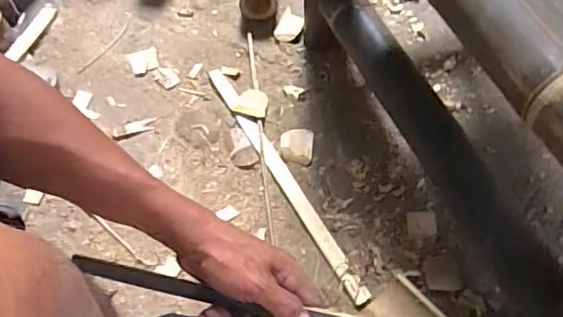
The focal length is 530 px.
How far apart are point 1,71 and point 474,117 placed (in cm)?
66.3

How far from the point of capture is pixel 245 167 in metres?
0.773

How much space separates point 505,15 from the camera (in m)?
0.443

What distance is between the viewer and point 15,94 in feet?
1.284

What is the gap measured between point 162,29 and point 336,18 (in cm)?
31.5

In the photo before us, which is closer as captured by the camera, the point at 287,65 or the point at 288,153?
the point at 288,153

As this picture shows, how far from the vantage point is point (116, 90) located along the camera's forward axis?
2.753 ft

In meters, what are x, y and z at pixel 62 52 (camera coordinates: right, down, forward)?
(-0.352, -0.169, 0.866)

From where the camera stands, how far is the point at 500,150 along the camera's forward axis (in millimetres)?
783

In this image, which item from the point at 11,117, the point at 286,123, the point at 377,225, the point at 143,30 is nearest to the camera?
the point at 11,117

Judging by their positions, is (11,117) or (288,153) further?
(288,153)

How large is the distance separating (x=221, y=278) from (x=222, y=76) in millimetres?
489

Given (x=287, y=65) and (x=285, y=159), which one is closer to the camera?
(x=285, y=159)

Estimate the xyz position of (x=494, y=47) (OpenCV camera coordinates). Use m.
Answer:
(0.182, -0.094, 0.454)

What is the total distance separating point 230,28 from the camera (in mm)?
914

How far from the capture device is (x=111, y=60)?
0.866 meters

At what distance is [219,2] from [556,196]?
24.60 inches

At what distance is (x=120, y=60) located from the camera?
86.7 centimetres

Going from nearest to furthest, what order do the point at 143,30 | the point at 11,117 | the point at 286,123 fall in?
1. the point at 11,117
2. the point at 286,123
3. the point at 143,30

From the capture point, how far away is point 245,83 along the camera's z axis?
0.854 meters

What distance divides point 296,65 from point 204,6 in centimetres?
20.7

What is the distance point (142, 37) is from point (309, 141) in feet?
1.131

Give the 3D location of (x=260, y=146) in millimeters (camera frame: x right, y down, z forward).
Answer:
(-32, -17, 789)
